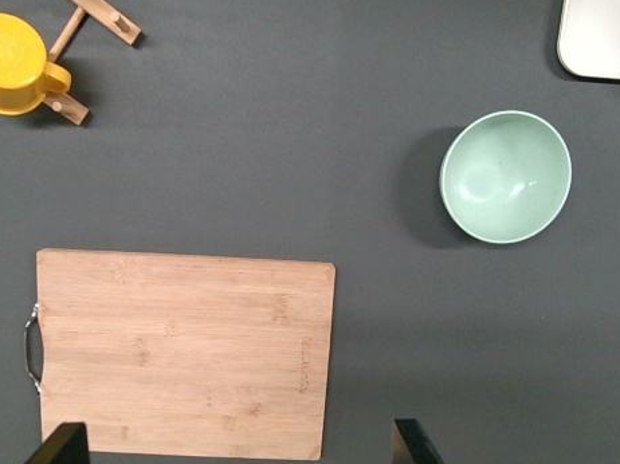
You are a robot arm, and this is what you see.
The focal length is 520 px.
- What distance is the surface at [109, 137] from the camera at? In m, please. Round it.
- 0.56 meters
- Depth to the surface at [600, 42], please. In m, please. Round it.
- 0.59 meters
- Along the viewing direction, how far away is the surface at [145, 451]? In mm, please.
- 596 millimeters
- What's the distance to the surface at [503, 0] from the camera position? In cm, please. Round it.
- 58 centimeters
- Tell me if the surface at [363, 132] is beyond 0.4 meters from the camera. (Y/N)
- Y
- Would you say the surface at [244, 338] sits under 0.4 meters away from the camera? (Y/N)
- N
